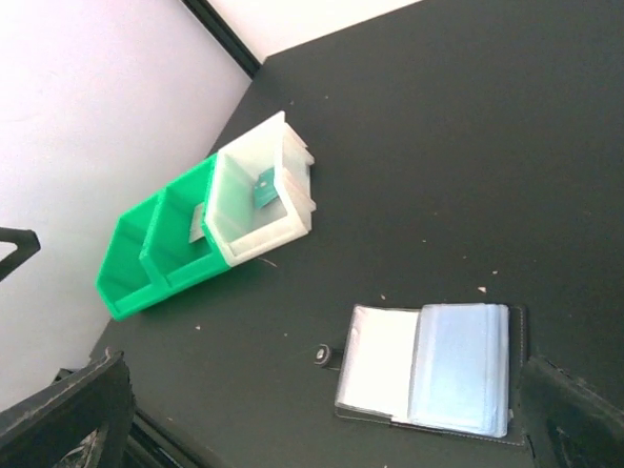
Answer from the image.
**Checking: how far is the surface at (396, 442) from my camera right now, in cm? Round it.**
Close to 32 cm.

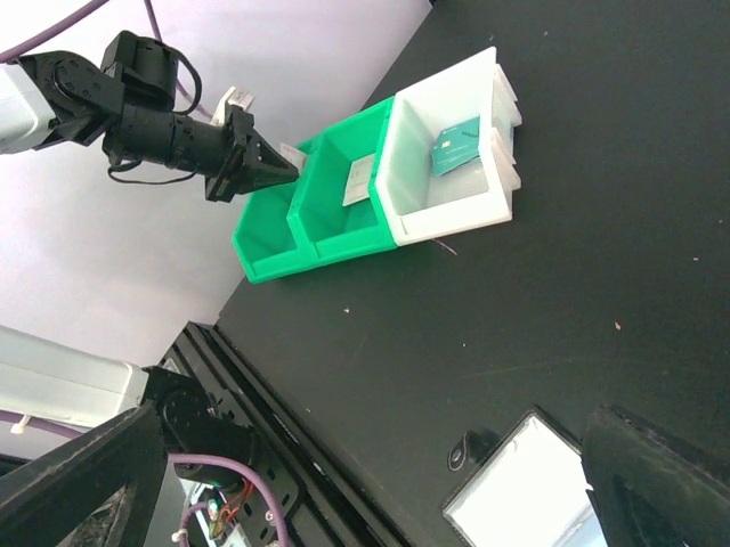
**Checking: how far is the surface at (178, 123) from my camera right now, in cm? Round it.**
Close to 44 cm.

